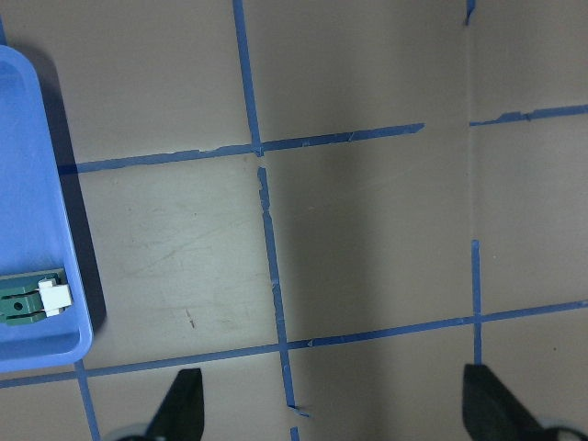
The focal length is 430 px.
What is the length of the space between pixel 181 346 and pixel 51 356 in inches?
5.38

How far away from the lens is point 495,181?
0.49 m

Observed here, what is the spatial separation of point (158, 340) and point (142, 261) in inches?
3.83

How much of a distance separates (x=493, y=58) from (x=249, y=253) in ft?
1.12

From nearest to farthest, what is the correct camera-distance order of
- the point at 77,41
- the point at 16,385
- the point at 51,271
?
1. the point at 77,41
2. the point at 51,271
3. the point at 16,385

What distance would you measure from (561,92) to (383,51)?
207mm

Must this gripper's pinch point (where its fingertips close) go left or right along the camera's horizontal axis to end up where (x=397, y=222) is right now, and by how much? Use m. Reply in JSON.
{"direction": "right", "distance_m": 0.103}

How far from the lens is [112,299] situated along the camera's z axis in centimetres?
48.5

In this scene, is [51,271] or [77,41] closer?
[77,41]

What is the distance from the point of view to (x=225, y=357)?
50.9cm

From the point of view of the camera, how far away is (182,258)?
1.578 feet

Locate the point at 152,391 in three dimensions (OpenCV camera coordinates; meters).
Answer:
(-0.172, 0.204, 0.512)

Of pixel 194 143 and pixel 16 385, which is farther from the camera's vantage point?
pixel 16 385

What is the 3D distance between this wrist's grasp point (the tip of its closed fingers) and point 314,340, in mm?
363

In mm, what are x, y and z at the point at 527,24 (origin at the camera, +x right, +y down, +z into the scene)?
(248, -212, 455)

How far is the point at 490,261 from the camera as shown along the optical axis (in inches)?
19.98

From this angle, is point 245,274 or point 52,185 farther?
point 245,274

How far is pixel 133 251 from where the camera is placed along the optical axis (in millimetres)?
475

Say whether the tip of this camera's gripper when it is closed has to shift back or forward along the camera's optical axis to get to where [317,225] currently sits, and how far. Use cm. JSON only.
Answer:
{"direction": "forward", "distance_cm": 32.4}

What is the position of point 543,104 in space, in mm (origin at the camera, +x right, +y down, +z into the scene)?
(275, -131, 474)

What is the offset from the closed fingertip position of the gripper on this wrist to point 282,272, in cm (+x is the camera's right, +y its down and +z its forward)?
(-2.9, 0.1, 33.2)

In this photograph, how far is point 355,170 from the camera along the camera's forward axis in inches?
18.66

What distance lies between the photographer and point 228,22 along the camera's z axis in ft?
1.42

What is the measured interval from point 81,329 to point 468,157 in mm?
465

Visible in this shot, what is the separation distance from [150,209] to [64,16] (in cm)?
20.7

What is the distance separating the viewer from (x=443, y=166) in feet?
1.57

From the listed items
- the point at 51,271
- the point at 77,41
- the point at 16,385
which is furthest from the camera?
the point at 16,385
